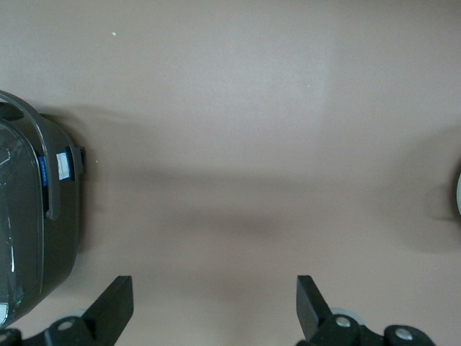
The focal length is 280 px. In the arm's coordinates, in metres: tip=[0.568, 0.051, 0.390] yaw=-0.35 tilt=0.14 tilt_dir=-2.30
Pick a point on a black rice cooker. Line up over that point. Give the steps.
Black rice cooker: at (29, 223)
Where the gripper would land: (237, 164)
Gap right in the image: about -0.316 m
Gap up in the image: about -0.060 m
Image right, in the arm's axes = (cos(yaw), sin(yaw)) = (cos(-0.35), sin(-0.35)) = (0.939, -0.343)
Image up, in the arm's axes = (-sin(yaw), cos(yaw)) = (0.343, 0.939)
Move = gap right * image right + gap up * image up = -0.316 * (0.939, -0.343) + (-0.060) * (0.343, 0.939) = (-0.317, 0.052) m
Target = tip + move = (0.568, 0.051) + (-0.317, 0.052) = (0.251, 0.103) m
Length of the move = sqrt((-0.317)^2 + 0.052^2) = 0.321 m
Lined up to begin with (within 0.02 m)? 0.321 >= 0.02, so no
